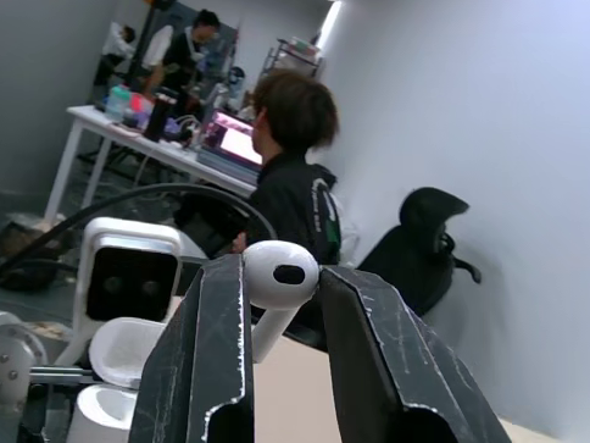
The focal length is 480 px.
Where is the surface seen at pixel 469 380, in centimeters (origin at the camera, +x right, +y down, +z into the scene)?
(2.3, 2.1, 6.5)

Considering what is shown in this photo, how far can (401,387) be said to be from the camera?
0.062 meters

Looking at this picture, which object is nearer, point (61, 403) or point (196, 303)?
point (196, 303)

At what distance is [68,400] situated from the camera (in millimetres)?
176

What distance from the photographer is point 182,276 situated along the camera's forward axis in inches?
9.46

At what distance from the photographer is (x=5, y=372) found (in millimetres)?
274

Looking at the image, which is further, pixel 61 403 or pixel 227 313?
pixel 61 403

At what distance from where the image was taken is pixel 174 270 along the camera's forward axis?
0.737ft

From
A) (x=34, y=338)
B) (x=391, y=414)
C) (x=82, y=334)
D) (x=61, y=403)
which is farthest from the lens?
(x=34, y=338)

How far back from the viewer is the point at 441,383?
6.3 cm

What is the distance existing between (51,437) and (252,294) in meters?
0.104

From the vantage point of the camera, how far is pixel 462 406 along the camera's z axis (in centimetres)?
6.1

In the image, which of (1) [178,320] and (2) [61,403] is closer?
(1) [178,320]

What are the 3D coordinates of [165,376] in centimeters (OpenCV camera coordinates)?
(-1.7, 2.0, 6.1)

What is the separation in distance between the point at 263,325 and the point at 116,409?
0.260 feet

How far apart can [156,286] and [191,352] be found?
169mm

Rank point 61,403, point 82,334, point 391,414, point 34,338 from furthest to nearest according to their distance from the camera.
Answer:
point 34,338, point 82,334, point 61,403, point 391,414

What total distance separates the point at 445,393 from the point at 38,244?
268 mm

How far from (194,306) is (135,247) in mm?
152

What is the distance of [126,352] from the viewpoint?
0.192m

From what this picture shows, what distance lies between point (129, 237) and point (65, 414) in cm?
8.3

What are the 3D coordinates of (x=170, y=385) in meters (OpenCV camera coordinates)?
(-0.016, 0.021, 0.059)

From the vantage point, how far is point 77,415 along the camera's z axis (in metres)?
0.145
